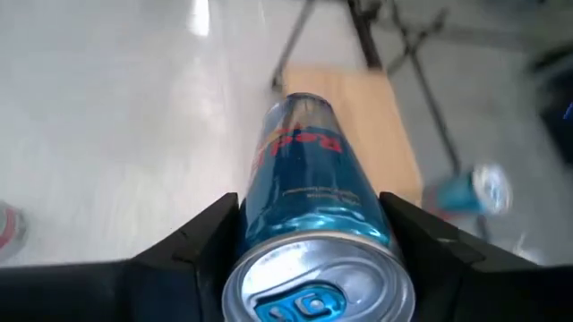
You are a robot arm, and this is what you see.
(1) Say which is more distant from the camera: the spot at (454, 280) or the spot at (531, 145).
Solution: The farther one is the spot at (531, 145).
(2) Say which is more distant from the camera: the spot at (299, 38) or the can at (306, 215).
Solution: The farther one is the spot at (299, 38).
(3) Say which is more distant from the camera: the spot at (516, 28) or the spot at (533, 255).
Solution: The farther one is the spot at (516, 28).
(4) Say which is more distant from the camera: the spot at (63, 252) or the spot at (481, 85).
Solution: The farther one is the spot at (481, 85).
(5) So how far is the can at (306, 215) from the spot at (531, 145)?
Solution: Looks like 2522 millimetres.
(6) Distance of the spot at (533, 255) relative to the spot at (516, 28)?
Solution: Just about 2053 millimetres.
